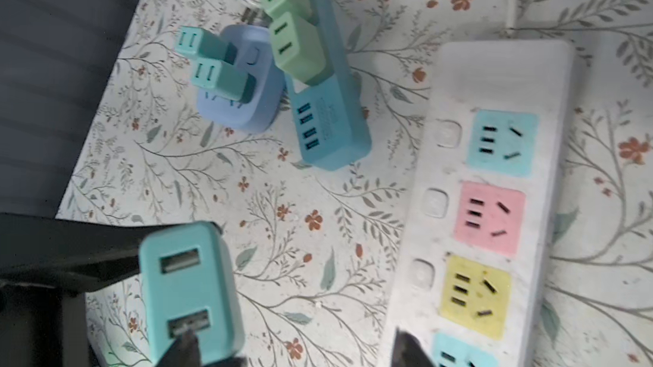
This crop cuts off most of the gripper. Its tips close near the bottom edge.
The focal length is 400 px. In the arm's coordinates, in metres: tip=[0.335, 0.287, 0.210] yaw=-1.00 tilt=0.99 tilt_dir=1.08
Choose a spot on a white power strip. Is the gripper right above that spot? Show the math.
White power strip: pixel (472, 252)
Going straight down, the gripper lands at: (473, 311)
Gap right in the picture ≈ 0.004 m
Gap up in the picture ≈ 0.030 m
Picture right, in the arm's axes = (cos(yaw), sin(yaw)) = (cos(-1.00), sin(-1.00)) = (0.540, -0.841)
Picture up, in the arm's axes = (-sin(yaw), cos(yaw)) = (0.841, 0.540)
Move = gap right × picture right + gap up × picture up = 0.004 × (0.540, -0.841) + 0.030 × (0.841, 0.540) = (0.027, 0.013) m
Target = tip + move = (0.335, 0.287) + (0.027, 0.013) = (0.362, 0.300) m
Distance to move = √(0.027² + 0.013²) = 0.030 m
Lined up (within 0.02 m)? 0.030 ≥ 0.02, so no
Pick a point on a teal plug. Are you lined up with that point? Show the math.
Teal plug: pixel (218, 77)
Going straight down, the gripper lands at: (473, 311)
Gap right in the picture ≈ -0.171 m
Gap up in the picture ≈ 0.170 m
Picture right, in the arm's axes = (cos(yaw), sin(yaw)) = (cos(-1.00), sin(-1.00)) = (0.540, -0.841)
Picture up, in the arm's axes = (-sin(yaw), cos(yaw)) = (0.841, 0.540)
Move = gap right × picture right + gap up × picture up = -0.171 × (0.540, -0.841) + 0.170 × (0.841, 0.540) = (0.051, 0.236) m
Target = tip + move = (0.335, 0.287) + (0.051, 0.236) = (0.386, 0.523) m
Distance to move = √(0.051² + 0.236²) = 0.241 m
Lined up (within 0.02 m)? 0.241 ≥ 0.02, so no
